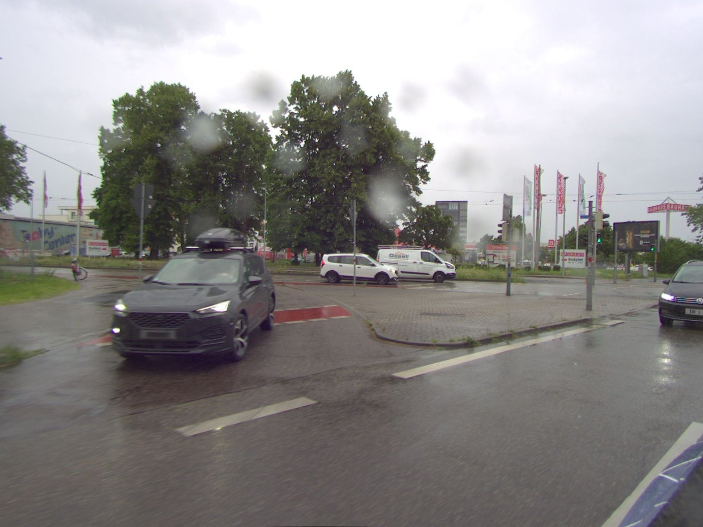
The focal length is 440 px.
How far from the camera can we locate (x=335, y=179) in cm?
4914

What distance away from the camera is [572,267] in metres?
49.0

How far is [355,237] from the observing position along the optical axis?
164 ft

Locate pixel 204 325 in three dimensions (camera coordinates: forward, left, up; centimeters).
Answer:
(577, 199, -80)

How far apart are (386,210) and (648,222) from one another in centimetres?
2702

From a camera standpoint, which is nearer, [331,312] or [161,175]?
[331,312]

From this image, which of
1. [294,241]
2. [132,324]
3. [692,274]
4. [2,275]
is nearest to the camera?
[132,324]

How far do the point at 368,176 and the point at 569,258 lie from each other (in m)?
24.0

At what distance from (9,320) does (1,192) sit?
72.2 m

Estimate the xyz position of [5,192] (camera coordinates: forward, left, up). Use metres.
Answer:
(64.93, 54.20, 10.70)

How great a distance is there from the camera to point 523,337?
8.96m

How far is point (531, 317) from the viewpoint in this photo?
453 inches

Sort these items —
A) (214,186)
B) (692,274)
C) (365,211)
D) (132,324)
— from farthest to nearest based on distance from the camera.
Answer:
(214,186) → (365,211) → (692,274) → (132,324)

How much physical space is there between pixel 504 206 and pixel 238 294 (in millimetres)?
15361

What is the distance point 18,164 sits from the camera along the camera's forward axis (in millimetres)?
66104

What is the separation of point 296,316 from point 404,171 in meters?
44.6

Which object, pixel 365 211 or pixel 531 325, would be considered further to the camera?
pixel 365 211

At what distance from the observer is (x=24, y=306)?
442 inches

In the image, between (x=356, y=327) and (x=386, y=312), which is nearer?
(x=356, y=327)

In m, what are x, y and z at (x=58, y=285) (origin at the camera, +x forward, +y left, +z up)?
(16.46, 11.52, -0.82)

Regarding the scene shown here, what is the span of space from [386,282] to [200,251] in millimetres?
16700

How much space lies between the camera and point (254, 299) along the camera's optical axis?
24.2 feet

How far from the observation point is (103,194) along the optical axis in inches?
2239
